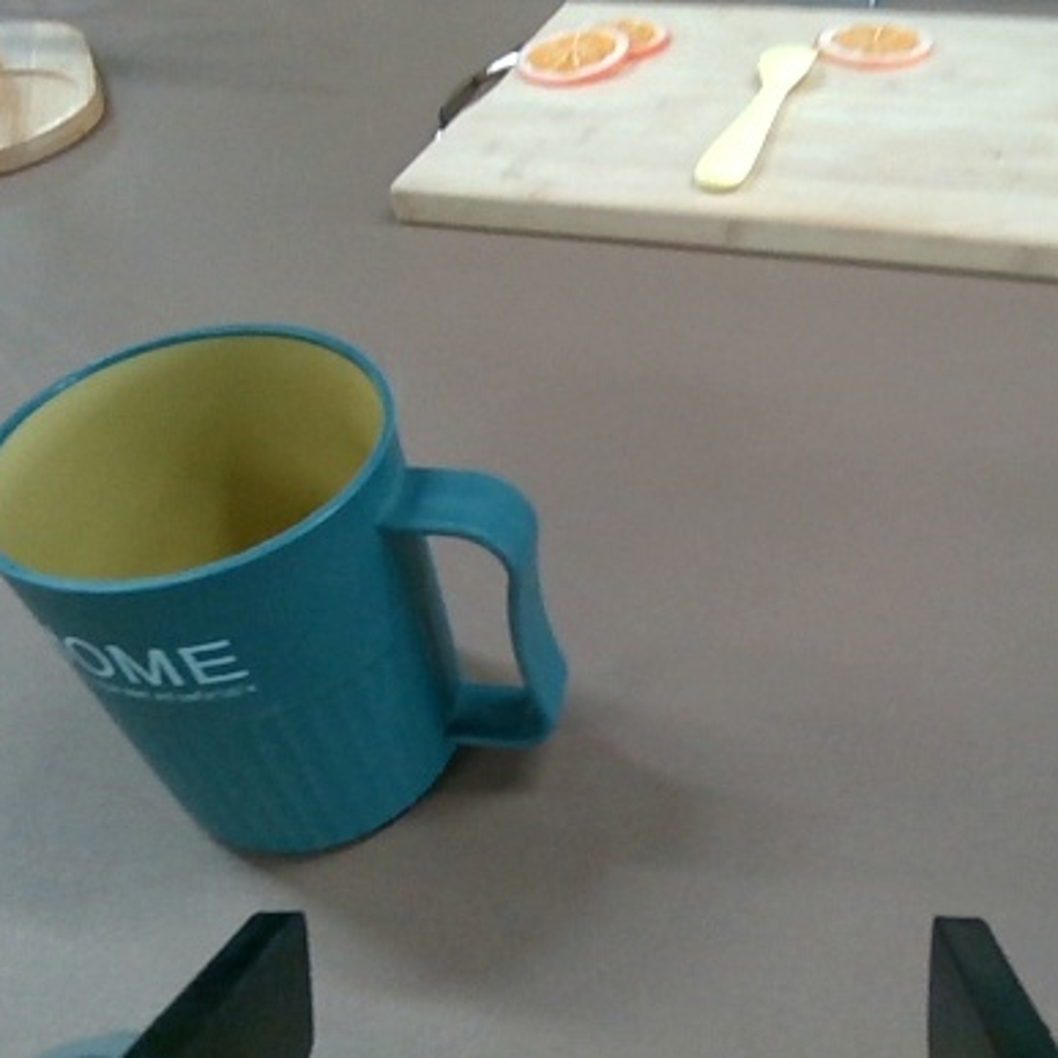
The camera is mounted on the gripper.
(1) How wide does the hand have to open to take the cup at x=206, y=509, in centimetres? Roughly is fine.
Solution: 8 cm.
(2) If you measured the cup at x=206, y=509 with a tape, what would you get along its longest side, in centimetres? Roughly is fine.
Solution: 12 cm.
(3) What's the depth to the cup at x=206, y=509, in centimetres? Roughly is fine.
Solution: 26 cm.
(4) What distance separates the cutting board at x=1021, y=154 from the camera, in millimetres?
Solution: 453 mm.
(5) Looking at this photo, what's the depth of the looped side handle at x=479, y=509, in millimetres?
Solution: 212 mm.
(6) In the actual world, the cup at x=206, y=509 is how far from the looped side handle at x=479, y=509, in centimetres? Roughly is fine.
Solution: 9 cm.
